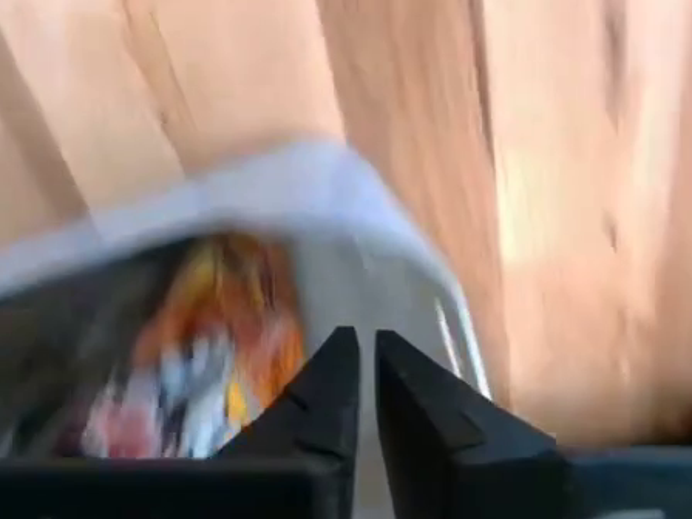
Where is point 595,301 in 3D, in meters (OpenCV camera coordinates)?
(0.095, 0.016, 0.195)

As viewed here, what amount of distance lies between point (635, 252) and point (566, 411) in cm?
7.9

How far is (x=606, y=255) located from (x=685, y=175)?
3.5 cm

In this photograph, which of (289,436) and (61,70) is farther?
(61,70)

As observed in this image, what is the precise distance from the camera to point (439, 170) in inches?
6.56

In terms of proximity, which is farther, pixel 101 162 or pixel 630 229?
pixel 630 229

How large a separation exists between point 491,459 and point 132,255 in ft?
0.500

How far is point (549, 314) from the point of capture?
19.7 cm

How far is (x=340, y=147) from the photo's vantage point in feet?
0.529

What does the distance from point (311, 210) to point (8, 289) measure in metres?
0.119

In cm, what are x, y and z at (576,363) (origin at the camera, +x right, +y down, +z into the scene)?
(9.5, 4.3, 21.0)

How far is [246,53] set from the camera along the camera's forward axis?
146 mm

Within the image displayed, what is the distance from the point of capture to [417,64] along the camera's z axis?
5.92 inches

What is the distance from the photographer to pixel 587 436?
0.232 meters

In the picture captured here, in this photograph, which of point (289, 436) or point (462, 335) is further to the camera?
point (462, 335)

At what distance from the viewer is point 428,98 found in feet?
0.509

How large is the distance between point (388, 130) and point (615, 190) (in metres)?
0.080

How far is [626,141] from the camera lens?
0.541ft

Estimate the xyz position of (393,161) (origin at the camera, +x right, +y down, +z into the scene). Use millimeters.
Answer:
(15, -32, 164)

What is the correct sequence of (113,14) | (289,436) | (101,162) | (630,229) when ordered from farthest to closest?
(630,229), (101,162), (113,14), (289,436)

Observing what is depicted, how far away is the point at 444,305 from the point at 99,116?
0.135 m

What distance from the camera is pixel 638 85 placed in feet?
0.514

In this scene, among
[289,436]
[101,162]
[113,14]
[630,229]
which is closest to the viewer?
[289,436]
